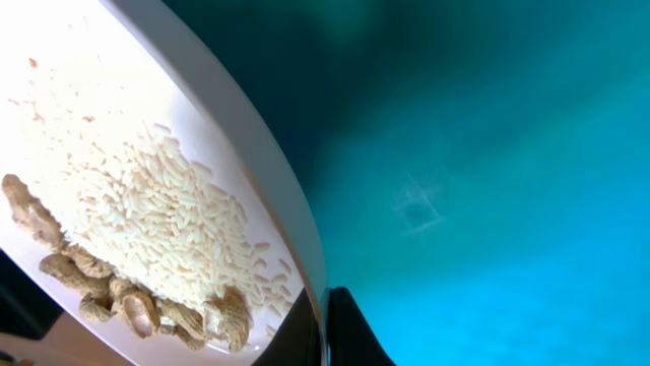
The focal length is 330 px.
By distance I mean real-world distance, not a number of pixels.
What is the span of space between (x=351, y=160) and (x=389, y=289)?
0.244ft

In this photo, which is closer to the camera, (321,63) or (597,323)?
(321,63)

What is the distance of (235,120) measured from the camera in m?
0.068

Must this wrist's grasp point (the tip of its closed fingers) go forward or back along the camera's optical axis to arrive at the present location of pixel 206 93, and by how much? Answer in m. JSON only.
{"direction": "back", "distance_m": 0.031}

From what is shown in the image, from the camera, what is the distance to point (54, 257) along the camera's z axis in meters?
0.140

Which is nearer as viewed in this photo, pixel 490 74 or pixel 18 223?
pixel 490 74

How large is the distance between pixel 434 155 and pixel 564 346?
11.9 centimetres

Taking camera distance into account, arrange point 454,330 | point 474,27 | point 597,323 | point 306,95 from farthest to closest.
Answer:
point 454,330 > point 597,323 > point 306,95 > point 474,27

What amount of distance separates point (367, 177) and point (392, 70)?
4.3 centimetres

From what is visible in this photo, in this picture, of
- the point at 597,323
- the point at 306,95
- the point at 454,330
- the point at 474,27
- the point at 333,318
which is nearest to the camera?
the point at 333,318

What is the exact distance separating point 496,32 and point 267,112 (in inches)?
3.12

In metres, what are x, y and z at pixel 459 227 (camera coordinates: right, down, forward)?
(0.054, 0.018, 0.134)

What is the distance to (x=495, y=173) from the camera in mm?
117

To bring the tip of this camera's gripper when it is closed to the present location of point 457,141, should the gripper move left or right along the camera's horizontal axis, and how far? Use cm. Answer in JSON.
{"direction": "right", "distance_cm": 4.7}

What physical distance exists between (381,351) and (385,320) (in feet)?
0.423

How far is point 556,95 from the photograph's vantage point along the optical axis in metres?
0.098

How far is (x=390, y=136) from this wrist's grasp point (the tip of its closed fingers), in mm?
61

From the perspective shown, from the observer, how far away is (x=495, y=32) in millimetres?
94

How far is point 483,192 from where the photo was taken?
12.2cm

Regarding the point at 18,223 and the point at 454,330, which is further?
the point at 454,330

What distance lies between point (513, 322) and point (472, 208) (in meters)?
0.070

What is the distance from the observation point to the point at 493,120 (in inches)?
4.23

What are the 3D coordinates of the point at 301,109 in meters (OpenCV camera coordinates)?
(-0.009, -0.027, 0.121)

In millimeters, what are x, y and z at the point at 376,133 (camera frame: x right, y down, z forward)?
(18, -18, 120)

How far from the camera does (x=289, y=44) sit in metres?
0.110

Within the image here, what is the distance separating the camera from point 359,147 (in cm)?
12.5

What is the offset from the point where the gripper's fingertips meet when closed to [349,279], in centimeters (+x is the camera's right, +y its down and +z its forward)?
(1.3, 1.5, 7.2)
